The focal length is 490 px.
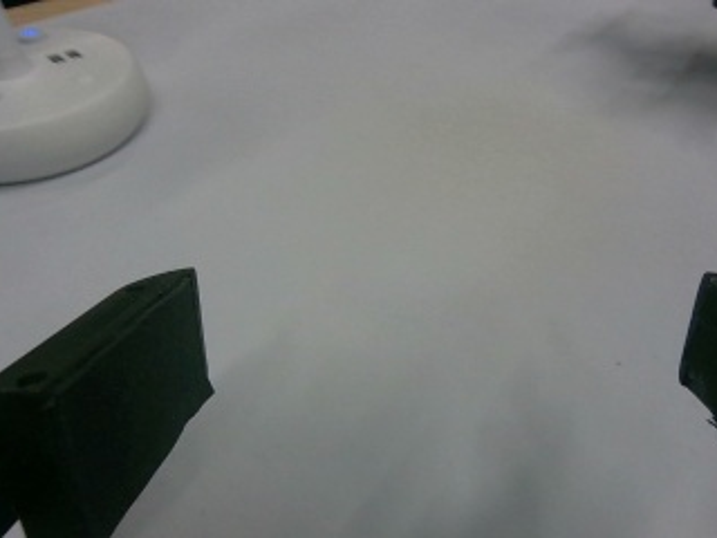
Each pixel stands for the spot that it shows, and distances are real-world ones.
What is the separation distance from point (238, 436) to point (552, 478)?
0.325ft

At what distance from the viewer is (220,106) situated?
29.3 centimetres

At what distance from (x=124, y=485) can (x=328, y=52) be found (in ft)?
1.09

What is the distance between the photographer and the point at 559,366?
0.569 feet

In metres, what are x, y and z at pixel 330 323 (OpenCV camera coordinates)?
(-0.010, 0.021, 0.186)

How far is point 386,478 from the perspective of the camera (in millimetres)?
147

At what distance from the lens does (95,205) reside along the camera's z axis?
23.1 centimetres

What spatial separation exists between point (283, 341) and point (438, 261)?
7.4cm

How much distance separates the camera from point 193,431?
0.516 ft

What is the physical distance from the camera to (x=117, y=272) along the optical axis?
0.20 m

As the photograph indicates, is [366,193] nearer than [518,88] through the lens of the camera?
Yes

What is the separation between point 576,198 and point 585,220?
1.7 centimetres

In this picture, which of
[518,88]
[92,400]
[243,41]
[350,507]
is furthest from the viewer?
[243,41]

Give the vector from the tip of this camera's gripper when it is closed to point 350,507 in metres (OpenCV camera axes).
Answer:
(-0.021, 0.062, 0.029)

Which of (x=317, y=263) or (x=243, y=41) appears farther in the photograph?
(x=243, y=41)

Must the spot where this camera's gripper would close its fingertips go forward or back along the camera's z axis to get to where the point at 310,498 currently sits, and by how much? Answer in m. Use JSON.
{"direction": "forward", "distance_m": 0.031}

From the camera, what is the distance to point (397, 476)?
0.15 metres

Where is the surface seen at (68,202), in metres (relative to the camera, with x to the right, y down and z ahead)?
(-0.132, -0.030, 0.232)

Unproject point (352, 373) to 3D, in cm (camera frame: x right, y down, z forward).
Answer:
(-0.2, 3.7, 17.2)

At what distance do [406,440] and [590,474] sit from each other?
5.9cm

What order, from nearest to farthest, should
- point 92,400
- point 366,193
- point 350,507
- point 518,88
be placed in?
1. point 92,400
2. point 350,507
3. point 366,193
4. point 518,88

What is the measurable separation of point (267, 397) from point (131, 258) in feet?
0.29

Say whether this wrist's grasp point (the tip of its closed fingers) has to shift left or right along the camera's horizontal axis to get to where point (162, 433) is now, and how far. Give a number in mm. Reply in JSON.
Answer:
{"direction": "left", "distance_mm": 49}

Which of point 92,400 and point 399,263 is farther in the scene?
point 399,263

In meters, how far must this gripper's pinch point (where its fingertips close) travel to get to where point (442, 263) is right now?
0.10

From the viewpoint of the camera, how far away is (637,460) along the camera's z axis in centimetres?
14.9

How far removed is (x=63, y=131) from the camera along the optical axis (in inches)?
9.13
